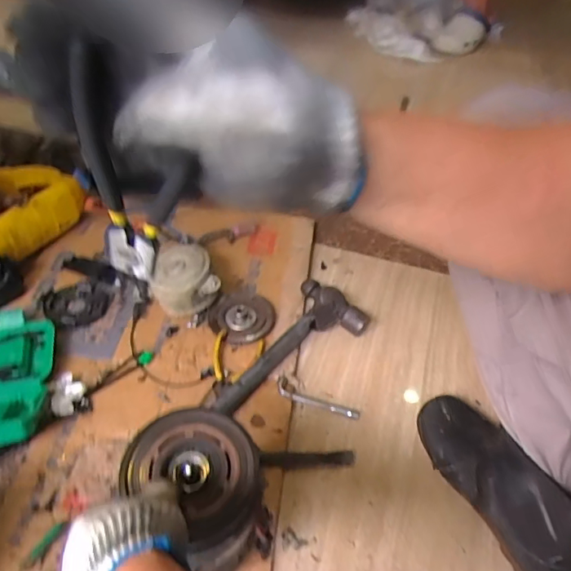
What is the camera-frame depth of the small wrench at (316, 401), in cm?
67.9
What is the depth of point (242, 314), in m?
0.752
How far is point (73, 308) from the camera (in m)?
0.740
